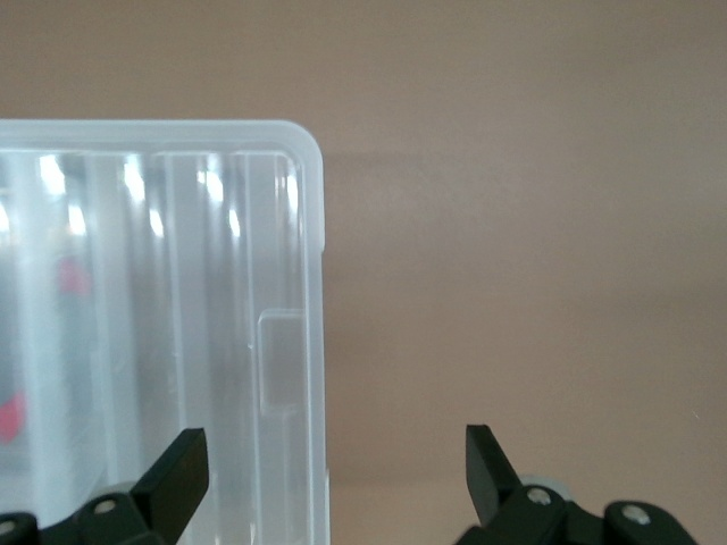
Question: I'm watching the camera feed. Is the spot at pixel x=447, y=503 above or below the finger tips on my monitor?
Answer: Below.

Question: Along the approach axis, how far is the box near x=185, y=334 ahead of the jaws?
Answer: 0.276 metres.

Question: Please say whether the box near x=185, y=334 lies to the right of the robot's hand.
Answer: No.

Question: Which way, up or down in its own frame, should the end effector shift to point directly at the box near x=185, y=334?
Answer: Down.

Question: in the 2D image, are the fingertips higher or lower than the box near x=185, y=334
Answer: Lower.

